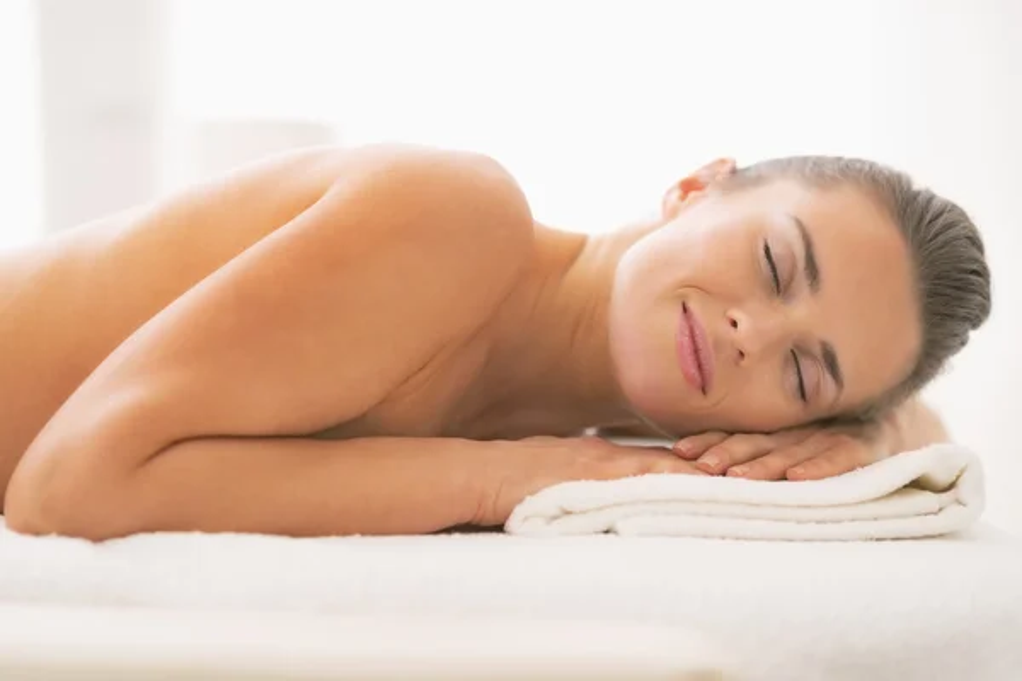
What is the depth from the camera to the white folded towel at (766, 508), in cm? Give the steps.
Edge pixels: (506, 532), (983, 487)
True size parallel to the image plane ≈ 26.7 cm
Size in pixels = sqrt((983 - 506)^2 + (532 - 487)^2) = 479 px
Focal length ≈ 2250 px
Depth = focal length * true size / size in pixels = 2250 * 26.7 / 479 = 125.4 cm
